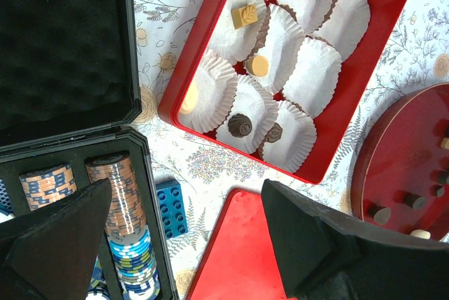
[INFO] the red box seen at <337, 137> left/right from fingers: 17 centimeters right
[INFO] the black chip case seen at <19, 62> offset left or right: 11 centimeters left
